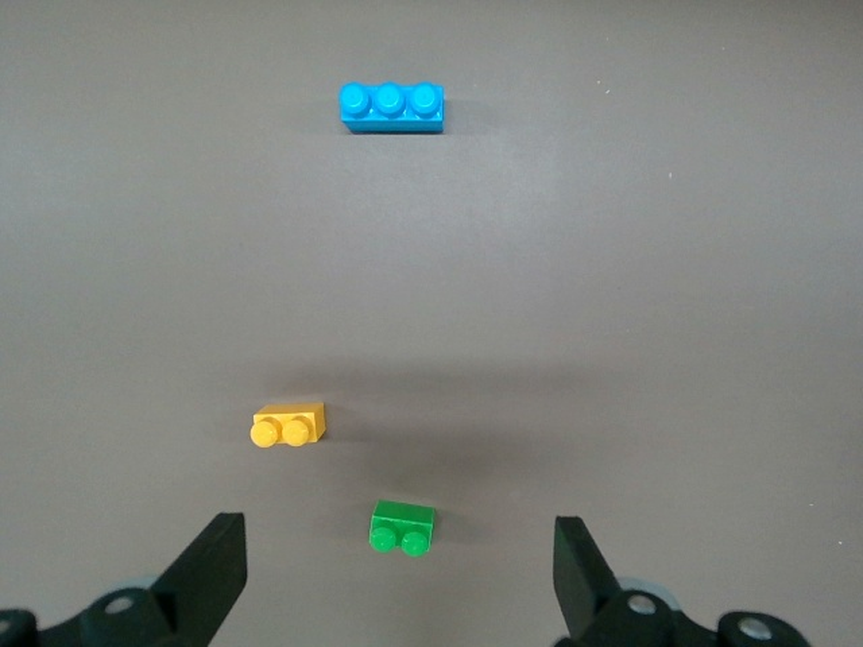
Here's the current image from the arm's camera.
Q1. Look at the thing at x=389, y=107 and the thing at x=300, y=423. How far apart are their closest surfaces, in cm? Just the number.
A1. 27

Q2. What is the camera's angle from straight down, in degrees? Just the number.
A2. 7

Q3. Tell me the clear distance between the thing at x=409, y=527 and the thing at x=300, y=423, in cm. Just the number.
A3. 9

